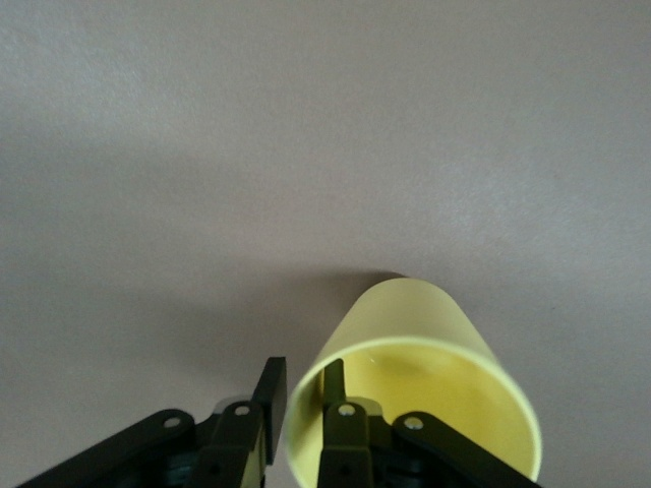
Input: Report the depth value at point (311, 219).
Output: 18.6 cm
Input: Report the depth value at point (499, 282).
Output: 19.8 cm
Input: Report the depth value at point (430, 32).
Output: 17.8 cm
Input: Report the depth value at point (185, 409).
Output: 19.5 cm
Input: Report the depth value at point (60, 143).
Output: 17.3 cm
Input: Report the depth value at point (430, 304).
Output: 15.8 cm
